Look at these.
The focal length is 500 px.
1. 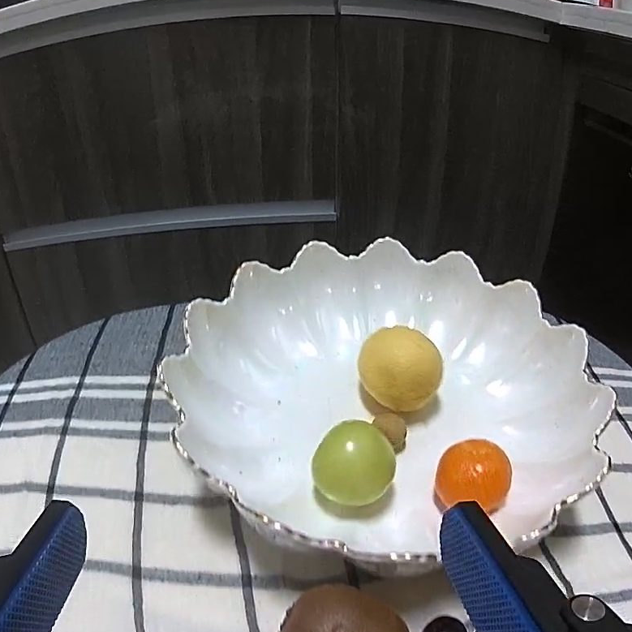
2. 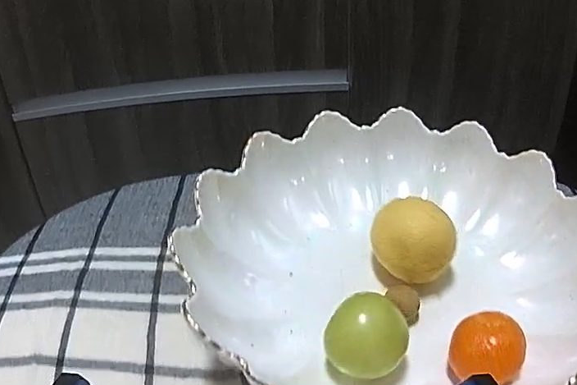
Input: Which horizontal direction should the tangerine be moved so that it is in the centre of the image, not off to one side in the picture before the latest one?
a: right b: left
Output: b
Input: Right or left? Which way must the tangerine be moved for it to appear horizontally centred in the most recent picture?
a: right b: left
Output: b
